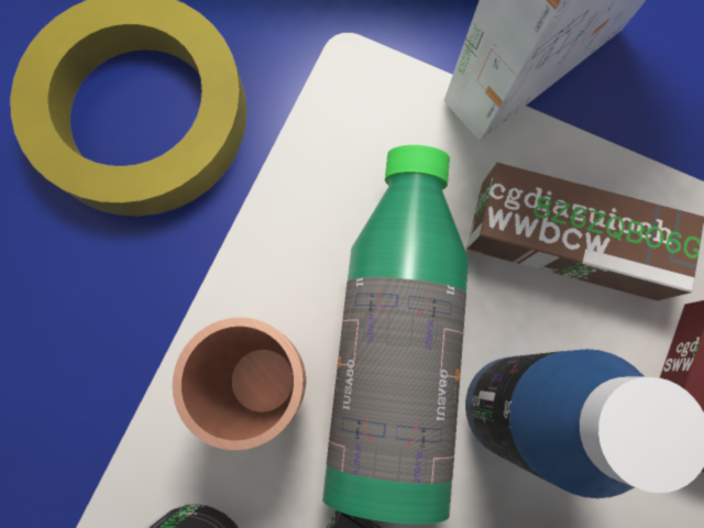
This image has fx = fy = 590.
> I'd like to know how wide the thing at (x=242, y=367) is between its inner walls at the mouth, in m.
0.042 m
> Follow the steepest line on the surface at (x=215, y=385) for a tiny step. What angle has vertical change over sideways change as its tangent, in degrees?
82°
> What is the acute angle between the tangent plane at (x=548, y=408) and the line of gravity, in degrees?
23°
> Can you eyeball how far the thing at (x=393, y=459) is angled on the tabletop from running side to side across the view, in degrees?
84°
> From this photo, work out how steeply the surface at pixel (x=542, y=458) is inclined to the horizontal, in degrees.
67°
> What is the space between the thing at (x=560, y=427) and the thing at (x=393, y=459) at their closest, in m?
0.009 m
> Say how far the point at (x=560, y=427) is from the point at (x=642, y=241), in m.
0.129 m
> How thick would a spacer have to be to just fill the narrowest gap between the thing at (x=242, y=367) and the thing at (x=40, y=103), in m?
0.078 m
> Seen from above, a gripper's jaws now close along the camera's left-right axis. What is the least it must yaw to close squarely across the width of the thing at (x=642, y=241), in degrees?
78°
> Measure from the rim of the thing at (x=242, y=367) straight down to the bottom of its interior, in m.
0.066 m
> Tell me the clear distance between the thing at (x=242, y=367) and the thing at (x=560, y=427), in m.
0.075 m
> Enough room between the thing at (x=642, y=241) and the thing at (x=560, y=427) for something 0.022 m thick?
Yes
